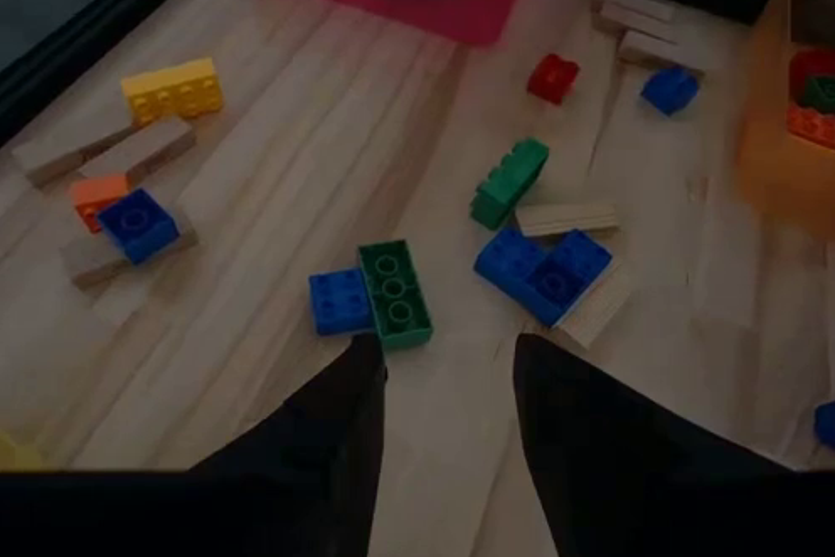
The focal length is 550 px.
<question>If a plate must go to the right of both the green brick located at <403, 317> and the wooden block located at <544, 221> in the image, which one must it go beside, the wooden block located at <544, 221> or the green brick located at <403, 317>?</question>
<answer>the wooden block</answer>
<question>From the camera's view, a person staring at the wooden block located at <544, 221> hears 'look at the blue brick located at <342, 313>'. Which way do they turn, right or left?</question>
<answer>left</answer>
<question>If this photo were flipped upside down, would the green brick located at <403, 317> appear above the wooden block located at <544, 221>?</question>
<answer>yes</answer>
